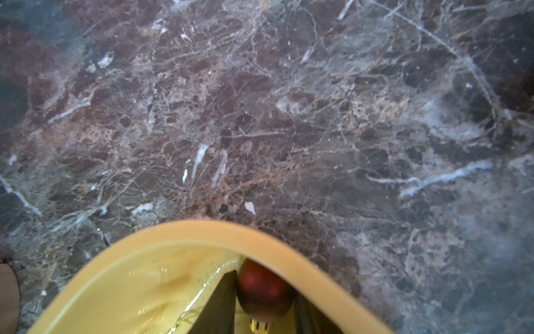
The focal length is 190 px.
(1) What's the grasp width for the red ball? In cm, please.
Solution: 2.5 cm.
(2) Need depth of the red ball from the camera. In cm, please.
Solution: 7.8 cm.
